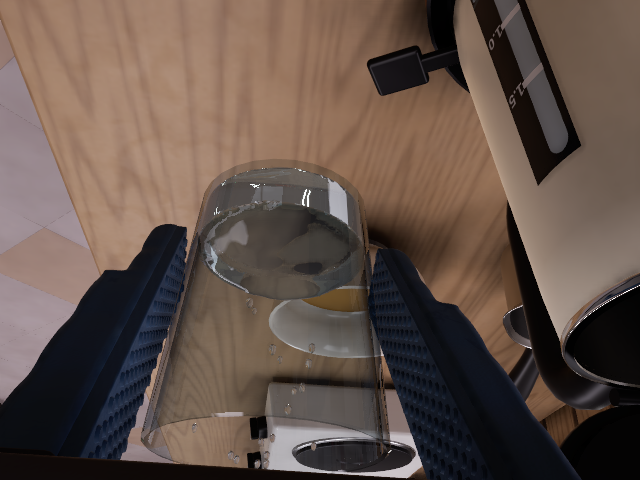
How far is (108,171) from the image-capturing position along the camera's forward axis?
460mm

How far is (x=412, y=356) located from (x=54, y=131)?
0.365 metres

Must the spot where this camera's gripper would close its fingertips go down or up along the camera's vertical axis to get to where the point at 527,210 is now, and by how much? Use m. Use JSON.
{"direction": "up", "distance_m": 0.021}

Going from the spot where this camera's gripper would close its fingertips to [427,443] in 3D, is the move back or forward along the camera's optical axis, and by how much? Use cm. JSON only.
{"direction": "back", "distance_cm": 7.5}

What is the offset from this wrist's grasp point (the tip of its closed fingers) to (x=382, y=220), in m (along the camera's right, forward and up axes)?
(0.069, 0.300, 0.027)

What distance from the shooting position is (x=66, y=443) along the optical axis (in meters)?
0.091

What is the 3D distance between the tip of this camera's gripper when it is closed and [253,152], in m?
0.245

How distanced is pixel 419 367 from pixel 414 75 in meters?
0.218

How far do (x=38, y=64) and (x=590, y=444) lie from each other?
372mm

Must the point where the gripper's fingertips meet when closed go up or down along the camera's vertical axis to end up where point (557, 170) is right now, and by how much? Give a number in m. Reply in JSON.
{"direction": "up", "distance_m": 0.034}

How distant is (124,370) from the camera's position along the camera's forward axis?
0.116 meters

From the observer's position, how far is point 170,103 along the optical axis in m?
0.398

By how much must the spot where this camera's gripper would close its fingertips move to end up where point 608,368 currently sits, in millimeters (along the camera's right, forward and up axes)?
(132, 29, -42)

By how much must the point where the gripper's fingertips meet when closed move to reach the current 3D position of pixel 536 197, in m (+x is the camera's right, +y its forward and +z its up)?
(0.093, 0.005, 0.026)

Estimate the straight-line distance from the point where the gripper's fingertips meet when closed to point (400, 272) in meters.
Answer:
0.046

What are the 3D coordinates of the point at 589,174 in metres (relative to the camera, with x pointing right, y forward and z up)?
(0.087, 0.188, 0.021)

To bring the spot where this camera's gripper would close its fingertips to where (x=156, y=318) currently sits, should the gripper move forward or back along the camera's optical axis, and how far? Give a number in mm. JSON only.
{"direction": "back", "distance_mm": 60}

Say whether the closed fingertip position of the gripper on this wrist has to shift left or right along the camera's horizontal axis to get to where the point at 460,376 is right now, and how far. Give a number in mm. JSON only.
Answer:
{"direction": "right", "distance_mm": 45}

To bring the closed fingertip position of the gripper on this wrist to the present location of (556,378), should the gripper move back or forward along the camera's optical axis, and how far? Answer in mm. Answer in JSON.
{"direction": "forward", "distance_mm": 83}

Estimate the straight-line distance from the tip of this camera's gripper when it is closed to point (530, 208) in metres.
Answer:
0.096
